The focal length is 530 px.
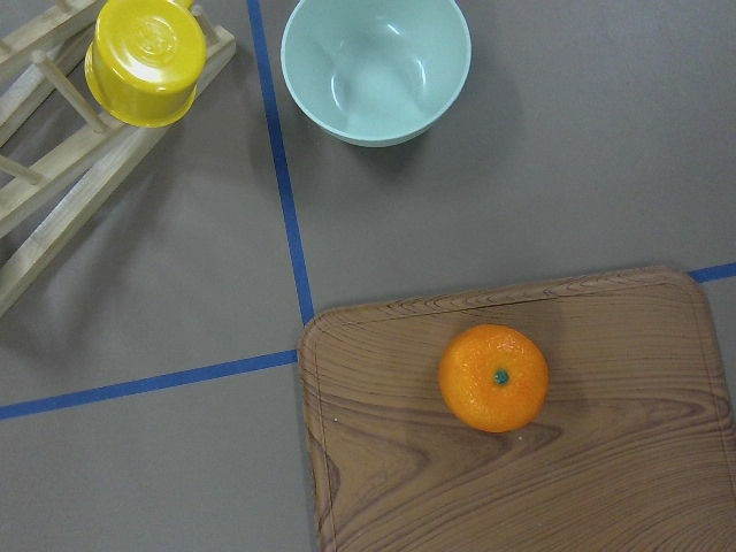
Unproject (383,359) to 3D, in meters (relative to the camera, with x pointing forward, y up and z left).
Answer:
(0.386, -0.058, -0.011)

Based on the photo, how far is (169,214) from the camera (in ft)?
1.389

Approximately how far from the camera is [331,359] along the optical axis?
38.7 cm

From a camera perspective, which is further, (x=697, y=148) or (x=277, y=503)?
(x=697, y=148)

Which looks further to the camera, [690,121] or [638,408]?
[690,121]

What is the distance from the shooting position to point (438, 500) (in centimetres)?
36.6

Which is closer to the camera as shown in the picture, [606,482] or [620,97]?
[606,482]

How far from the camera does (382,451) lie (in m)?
0.374

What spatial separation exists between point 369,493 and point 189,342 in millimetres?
174

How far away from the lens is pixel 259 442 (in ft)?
1.284

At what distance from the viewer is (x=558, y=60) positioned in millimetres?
429

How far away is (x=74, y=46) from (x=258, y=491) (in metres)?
0.376

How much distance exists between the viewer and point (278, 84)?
1.424ft

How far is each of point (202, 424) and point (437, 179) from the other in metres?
0.257

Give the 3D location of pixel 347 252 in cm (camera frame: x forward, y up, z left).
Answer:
(41.2, 2.1, 1.6)

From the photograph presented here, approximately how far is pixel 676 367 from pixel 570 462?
101 mm

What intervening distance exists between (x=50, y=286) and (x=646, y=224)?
1.519 ft

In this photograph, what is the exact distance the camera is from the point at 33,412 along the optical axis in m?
0.403

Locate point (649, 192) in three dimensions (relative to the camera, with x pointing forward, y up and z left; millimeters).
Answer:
(409, 66, -215)

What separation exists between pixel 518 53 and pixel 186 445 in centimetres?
39.9

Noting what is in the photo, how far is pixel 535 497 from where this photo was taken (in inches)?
14.33
